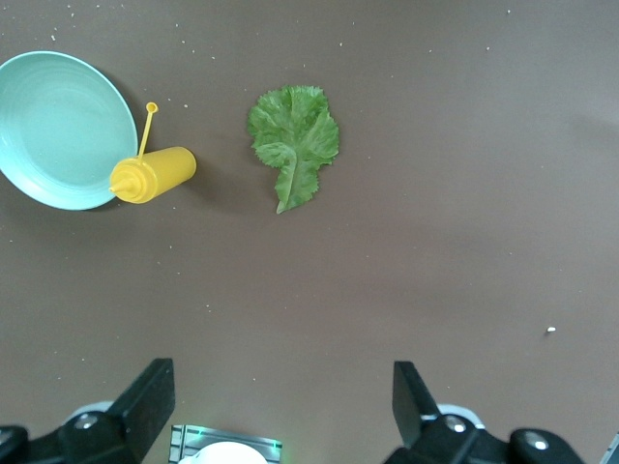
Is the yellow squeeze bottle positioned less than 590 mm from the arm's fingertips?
Yes
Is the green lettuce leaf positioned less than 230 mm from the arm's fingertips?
No
